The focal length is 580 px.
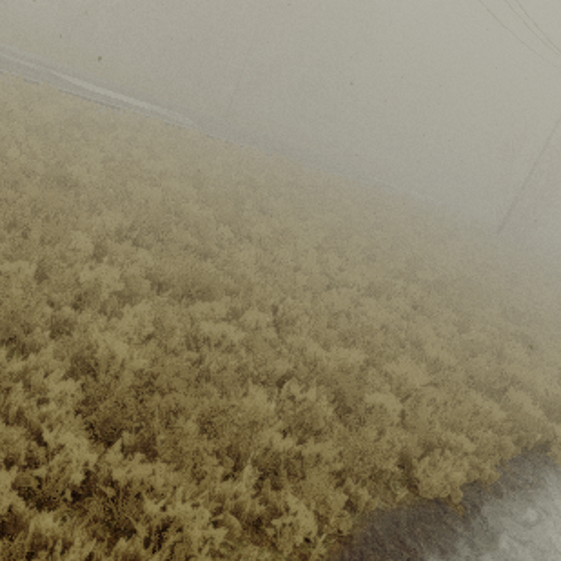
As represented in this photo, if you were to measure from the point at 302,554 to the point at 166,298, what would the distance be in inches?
165

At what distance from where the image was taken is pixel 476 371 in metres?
11.3

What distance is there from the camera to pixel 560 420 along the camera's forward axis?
36.0 feet

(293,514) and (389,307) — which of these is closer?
(293,514)

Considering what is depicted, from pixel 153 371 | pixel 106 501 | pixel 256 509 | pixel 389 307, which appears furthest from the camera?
pixel 389 307

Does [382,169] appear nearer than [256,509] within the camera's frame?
No

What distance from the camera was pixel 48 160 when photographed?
1199 centimetres

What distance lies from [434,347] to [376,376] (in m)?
2.05

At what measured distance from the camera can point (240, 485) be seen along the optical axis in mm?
5571

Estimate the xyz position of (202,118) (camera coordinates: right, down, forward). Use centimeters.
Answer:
(-409, -860, 2997)

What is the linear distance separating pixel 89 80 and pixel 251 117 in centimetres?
2183

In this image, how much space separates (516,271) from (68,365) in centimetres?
2380

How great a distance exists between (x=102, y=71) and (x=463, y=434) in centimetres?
3007

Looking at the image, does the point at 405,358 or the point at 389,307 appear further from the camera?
the point at 389,307

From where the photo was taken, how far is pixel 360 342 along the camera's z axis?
10.1m

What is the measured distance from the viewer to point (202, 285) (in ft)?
29.4

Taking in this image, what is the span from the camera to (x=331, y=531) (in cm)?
565

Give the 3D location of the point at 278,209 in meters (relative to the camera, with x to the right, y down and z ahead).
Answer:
(-0.04, -2.07, 16.30)

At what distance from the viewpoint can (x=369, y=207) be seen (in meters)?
25.1

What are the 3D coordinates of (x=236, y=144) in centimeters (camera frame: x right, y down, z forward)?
(-206, -660, 2727)

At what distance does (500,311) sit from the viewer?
58.8ft

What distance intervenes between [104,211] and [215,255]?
2.37m

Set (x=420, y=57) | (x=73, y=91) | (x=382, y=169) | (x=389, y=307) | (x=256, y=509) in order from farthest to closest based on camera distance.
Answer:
(x=420, y=57), (x=382, y=169), (x=73, y=91), (x=389, y=307), (x=256, y=509)
